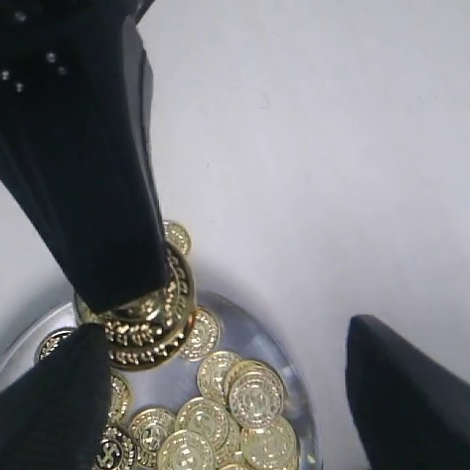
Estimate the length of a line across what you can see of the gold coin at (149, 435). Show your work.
Actual size ≈ 2.2 cm
Opposite edges: (129, 426), (162, 442)
Size in the image = √((162 - 129)² + (442 - 426)²) = 37 px
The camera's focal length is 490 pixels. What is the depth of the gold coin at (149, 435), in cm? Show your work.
Depth = focal length × actual size / size in the image = 490 × 2.2 / 37 = 29.1 cm
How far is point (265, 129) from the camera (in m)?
0.393
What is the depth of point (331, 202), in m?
0.378
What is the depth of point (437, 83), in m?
0.441
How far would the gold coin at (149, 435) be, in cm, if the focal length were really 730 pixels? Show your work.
Depth = focal length × actual size / size in the image = 730 × 2.2 / 37 = 43.4 cm
